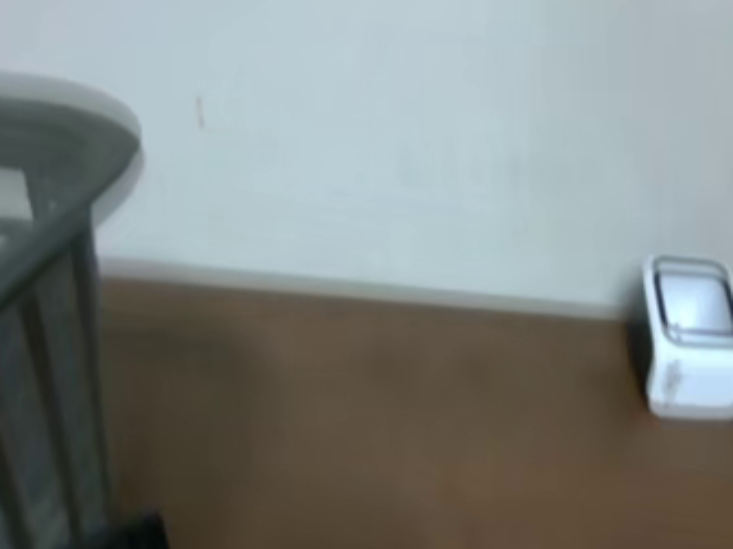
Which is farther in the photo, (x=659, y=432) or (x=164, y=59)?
(x=164, y=59)

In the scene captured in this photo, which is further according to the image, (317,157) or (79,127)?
(317,157)

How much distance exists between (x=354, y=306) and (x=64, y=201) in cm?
42.3

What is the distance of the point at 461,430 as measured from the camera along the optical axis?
0.545 m

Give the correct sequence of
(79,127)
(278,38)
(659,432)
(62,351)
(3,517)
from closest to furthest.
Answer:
(3,517), (62,351), (79,127), (659,432), (278,38)

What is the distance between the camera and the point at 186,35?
593mm

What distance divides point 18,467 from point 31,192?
12.5 centimetres

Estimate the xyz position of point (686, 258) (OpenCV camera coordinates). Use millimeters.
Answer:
(301, -16, 629)

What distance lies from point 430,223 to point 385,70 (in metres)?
0.141

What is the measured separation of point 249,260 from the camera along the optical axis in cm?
69.3

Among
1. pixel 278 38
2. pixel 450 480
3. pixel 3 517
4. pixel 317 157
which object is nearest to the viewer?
pixel 3 517

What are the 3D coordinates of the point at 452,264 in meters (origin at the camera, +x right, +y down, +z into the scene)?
(0.083, -0.009, 0.666)

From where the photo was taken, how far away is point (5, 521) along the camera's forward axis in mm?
280

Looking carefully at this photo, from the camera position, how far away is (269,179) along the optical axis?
2.124 feet

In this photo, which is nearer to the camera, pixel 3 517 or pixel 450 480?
pixel 3 517

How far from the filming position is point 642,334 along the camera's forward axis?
1.936 feet

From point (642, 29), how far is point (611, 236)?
7.27 inches

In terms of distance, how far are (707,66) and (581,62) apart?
104 mm

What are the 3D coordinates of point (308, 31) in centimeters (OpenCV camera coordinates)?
(-4.2, -19.0, 57.6)

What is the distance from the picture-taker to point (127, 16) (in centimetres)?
59.0

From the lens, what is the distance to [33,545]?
305 mm

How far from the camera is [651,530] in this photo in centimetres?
46.6

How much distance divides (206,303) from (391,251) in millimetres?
173
